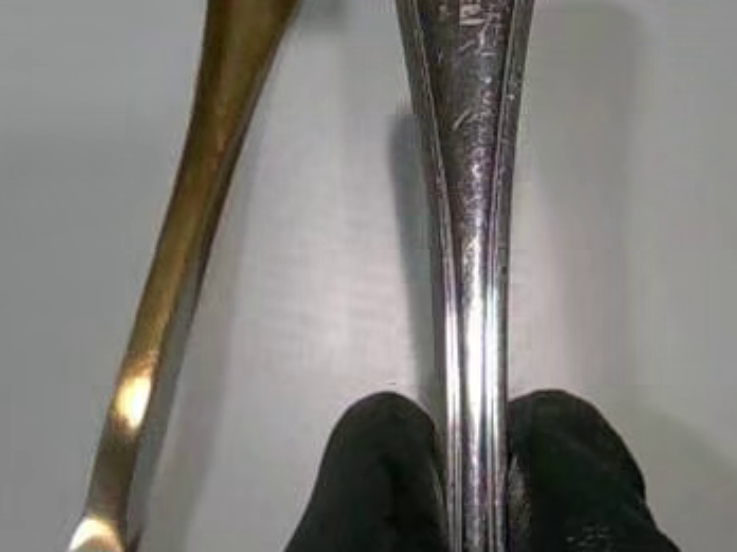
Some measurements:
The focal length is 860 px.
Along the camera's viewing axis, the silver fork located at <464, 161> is 11 cm out.
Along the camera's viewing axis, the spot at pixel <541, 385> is 12 cm out.
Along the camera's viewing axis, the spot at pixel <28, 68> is 15 cm out.
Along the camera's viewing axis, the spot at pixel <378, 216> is 13 cm out.
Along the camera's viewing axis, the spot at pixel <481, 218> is 10 cm out.
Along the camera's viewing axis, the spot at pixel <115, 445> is 11 cm out.
